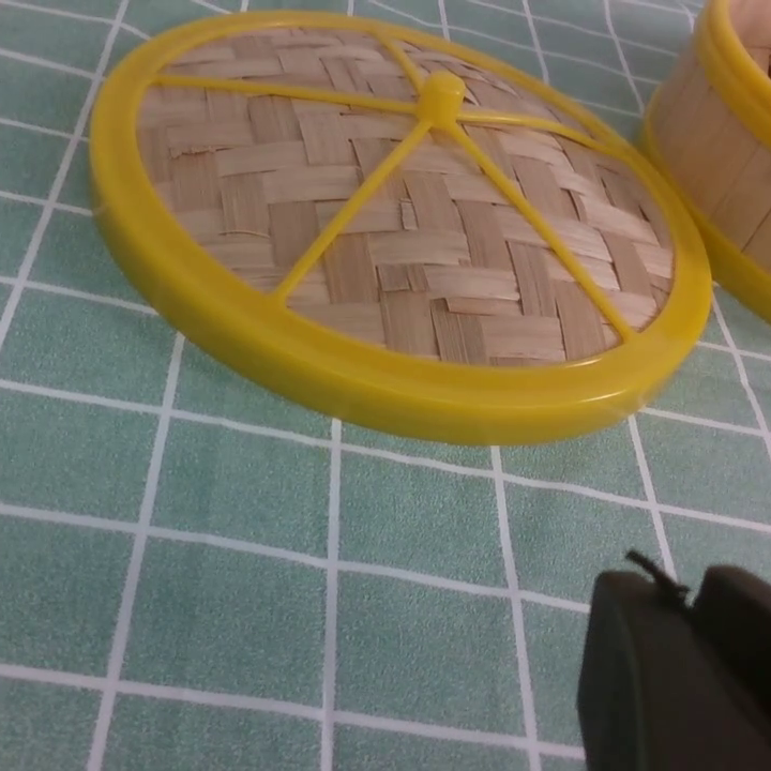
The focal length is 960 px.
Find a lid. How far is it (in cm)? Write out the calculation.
Location: (399, 226)
Edges: (91, 121), (697, 340)
Apparent span = √((697 − 91)² + (340 − 121)²) = 644 px
Physical span ≈ 20.4 cm
Distance = focal length × physical span ÷ apparent span = 960 × 20.4 ÷ 644 = 30.4 cm
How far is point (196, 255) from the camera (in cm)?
27.3
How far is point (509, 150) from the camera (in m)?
0.33
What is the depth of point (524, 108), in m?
0.36
